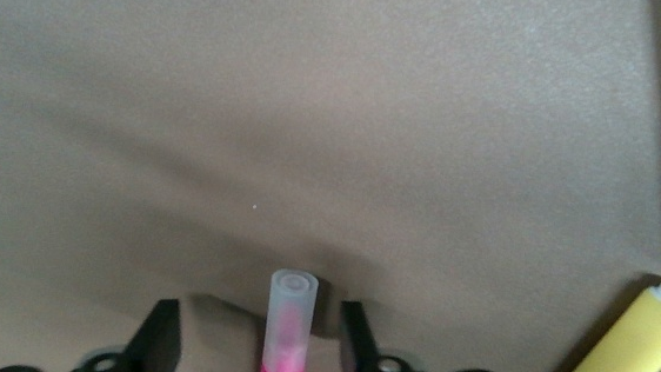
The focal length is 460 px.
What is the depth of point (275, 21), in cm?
13.1
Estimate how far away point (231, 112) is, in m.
0.14
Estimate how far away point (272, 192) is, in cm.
14.8
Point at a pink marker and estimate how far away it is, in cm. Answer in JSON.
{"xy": [293, 287], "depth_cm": 15.0}
